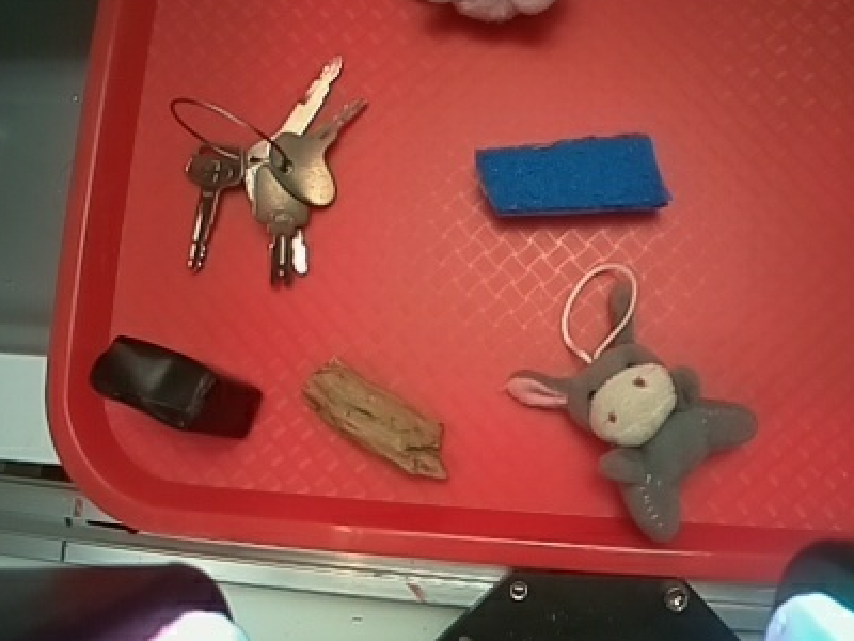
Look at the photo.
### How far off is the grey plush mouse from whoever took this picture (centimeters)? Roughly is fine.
24 centimetres.

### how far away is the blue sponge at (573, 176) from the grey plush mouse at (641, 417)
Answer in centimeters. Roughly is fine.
10 centimetres.

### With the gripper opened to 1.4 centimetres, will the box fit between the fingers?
No.

